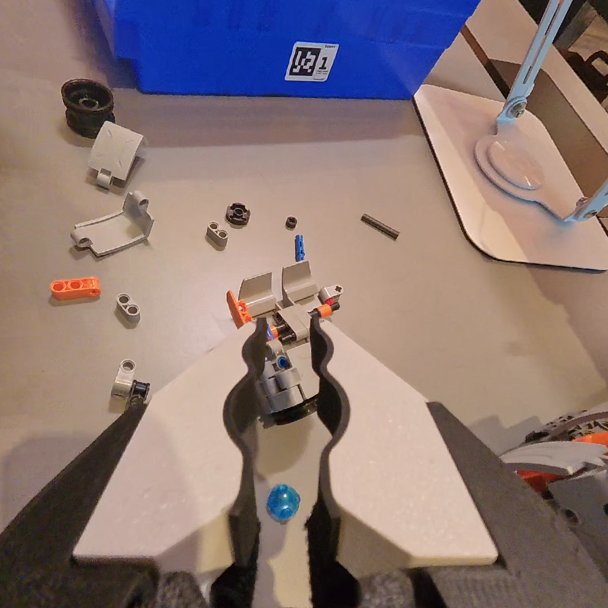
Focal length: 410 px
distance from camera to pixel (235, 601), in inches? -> 6.4 inches
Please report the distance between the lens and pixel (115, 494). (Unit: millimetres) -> 67 millimetres
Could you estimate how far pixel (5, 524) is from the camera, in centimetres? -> 15.4 centimetres
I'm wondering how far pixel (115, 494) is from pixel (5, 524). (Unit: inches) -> 5.5 inches
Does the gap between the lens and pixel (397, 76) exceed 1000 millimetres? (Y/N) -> N
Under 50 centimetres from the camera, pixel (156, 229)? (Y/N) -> Y
